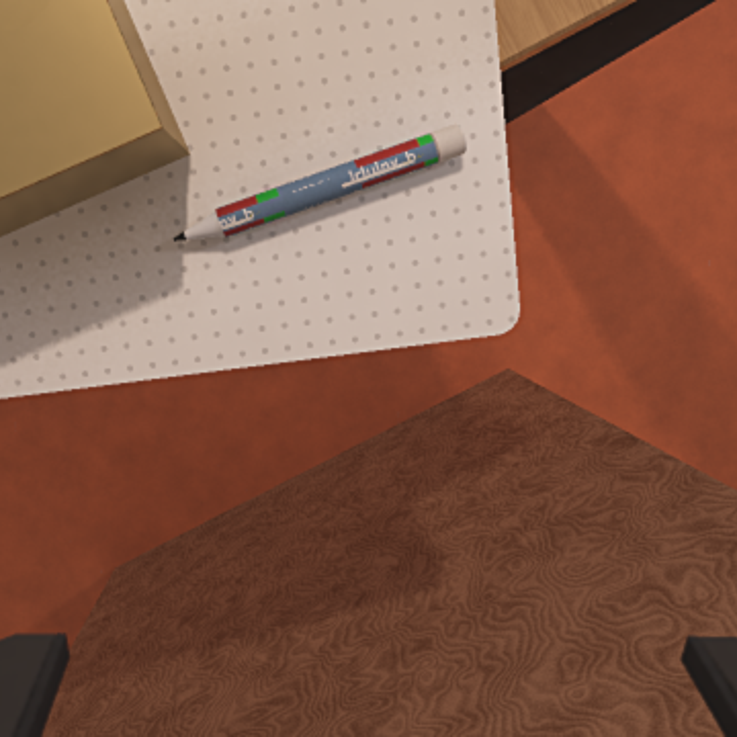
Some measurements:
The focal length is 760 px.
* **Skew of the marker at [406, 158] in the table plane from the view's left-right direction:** 18°
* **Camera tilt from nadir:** 10°
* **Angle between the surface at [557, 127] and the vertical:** 90°
